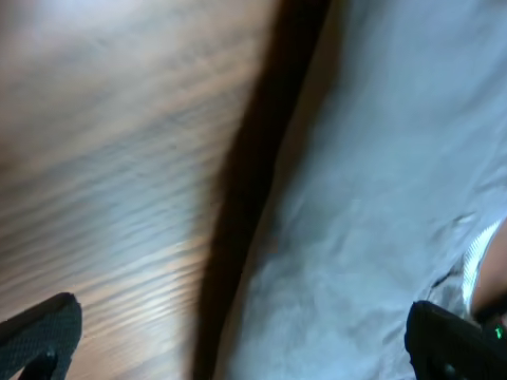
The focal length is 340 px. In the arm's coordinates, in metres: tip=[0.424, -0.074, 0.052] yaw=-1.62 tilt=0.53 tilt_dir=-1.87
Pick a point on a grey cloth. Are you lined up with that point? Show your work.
Grey cloth: at (428, 80)
Where the gripper would land: (169, 200)
Error right in the image ≈ 0.102 m
Error up in the image ≈ 0.044 m
Image right, in the arm's axes = (cos(yaw), sin(yaw)) = (cos(-1.62), sin(-1.62)) = (-0.049, -0.999)
Image up, in the arm's axes = (-sin(yaw), cos(yaw)) = (0.999, -0.049)
Move = error right · image right + error up · image up = 0.102 · (-0.049, -0.999) + 0.044 · (0.999, -0.049) = (0.039, -0.104) m
Target = tip + move = (0.424, -0.074) + (0.039, -0.104) = (0.463, -0.178) m
Distance to move = √(0.039² + (-0.104)²) = 0.111 m
Lined up (within 0.02 m)? 0.111 ≥ 0.02, so no
